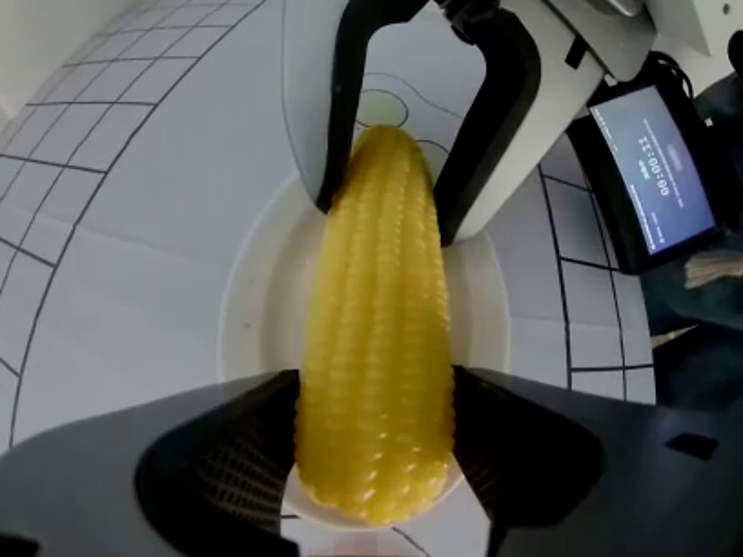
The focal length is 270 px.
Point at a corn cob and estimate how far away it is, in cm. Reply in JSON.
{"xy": [374, 423], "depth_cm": 6.3}
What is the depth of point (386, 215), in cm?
10.6
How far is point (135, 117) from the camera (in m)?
0.16
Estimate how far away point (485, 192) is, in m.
0.10
